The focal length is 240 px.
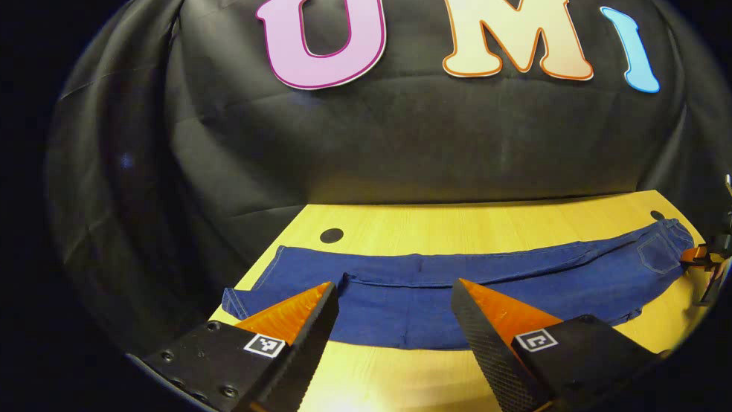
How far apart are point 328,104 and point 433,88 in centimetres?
21.2

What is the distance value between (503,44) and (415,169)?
0.351 meters

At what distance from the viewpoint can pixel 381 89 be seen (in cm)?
39.3

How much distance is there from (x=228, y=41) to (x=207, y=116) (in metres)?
0.241

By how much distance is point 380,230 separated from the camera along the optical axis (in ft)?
1.698

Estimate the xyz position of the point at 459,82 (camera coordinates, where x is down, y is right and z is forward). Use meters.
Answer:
(-0.252, 0.164, 0.352)

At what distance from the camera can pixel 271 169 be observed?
0.593m

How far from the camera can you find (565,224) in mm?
384

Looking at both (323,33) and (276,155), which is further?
(276,155)

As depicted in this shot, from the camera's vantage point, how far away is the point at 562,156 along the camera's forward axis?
1.274ft

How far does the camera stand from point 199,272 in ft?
1.989

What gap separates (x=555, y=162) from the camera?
403 mm

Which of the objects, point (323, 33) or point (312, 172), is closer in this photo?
point (323, 33)

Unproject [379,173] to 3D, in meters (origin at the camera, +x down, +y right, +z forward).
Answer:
(-0.081, 0.030, 0.523)

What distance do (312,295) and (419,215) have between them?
43.2 cm

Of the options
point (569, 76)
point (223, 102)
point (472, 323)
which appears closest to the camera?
point (472, 323)

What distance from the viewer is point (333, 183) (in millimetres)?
578

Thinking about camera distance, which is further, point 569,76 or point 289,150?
point 289,150

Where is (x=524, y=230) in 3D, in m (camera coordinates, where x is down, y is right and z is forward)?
(0.066, 0.323, 0.409)

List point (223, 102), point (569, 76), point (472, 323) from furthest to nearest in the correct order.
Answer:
point (223, 102) > point (569, 76) > point (472, 323)

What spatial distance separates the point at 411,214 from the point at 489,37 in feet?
1.520

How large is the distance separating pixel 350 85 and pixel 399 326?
47.6cm

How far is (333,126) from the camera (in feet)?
1.545
